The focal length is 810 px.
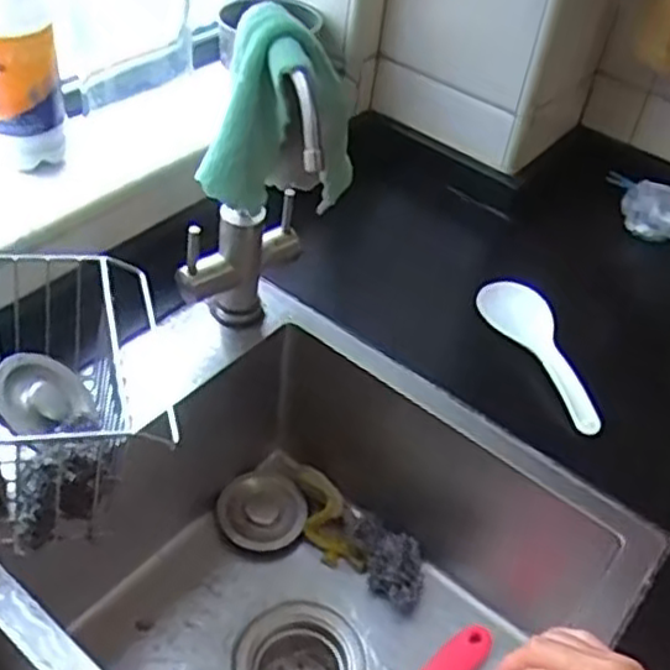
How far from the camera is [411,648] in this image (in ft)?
2.327

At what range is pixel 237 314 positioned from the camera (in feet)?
2.309

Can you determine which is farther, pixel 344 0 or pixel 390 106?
pixel 390 106

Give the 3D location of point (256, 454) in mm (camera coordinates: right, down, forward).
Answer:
(-79, 119, 821)

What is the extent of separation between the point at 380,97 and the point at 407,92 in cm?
5.6

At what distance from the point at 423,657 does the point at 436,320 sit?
0.357 m

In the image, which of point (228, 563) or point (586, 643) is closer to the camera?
point (586, 643)

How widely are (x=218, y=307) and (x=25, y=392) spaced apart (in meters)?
0.192

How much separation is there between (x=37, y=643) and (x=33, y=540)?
0.065 meters

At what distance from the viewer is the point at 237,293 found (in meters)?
0.697

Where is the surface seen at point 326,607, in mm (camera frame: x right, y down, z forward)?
(-7, 239, 729)

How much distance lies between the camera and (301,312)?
73.3cm

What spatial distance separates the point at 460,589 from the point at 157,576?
26.9 cm

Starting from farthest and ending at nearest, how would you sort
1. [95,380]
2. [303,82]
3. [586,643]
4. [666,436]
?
[666,436]
[95,380]
[586,643]
[303,82]

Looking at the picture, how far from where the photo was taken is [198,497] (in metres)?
0.831

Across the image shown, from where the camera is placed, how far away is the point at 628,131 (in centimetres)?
90.9

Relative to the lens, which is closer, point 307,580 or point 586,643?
point 586,643

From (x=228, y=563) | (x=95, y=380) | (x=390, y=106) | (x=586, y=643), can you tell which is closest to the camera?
(x=586, y=643)

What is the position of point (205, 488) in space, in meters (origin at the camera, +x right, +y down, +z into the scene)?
(-0.131, 0.155, 0.829)

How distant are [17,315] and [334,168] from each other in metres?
0.274

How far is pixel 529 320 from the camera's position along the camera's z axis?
0.719m

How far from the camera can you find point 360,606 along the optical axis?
28.83 inches

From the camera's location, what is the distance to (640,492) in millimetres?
857
